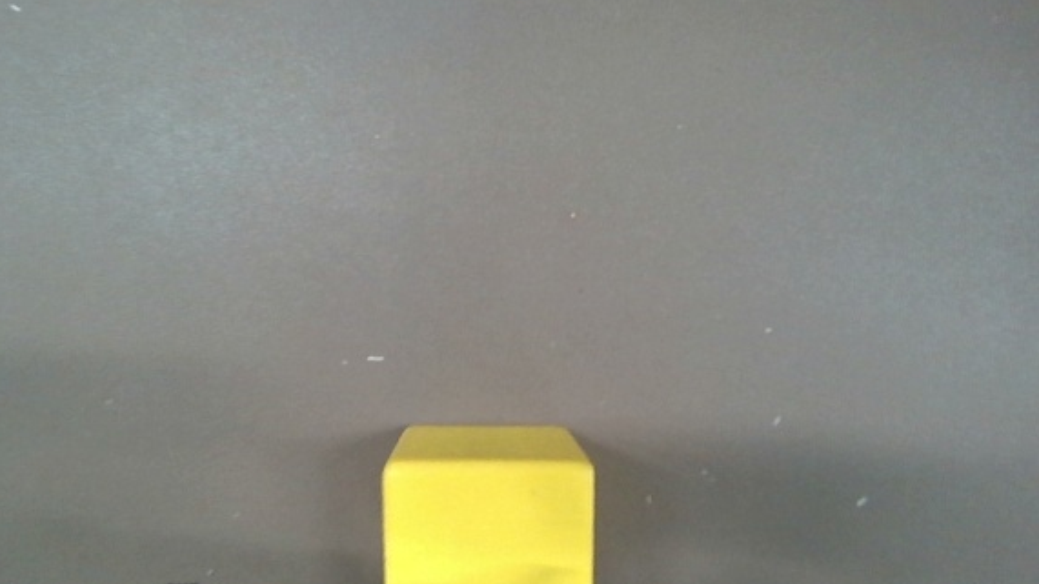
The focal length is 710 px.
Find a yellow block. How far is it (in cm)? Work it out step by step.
Pixel: (486, 504)
Edges: (384, 544), (592, 544)
Span in the image = 592 - 384 = 208 px
Actual span ~ 4.8 cm
Depth = focal length * actual span / span in the image = 710 * 4.8 / 208 = 16.4 cm
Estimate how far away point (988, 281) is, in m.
0.203
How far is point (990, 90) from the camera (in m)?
0.199
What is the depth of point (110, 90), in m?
0.212
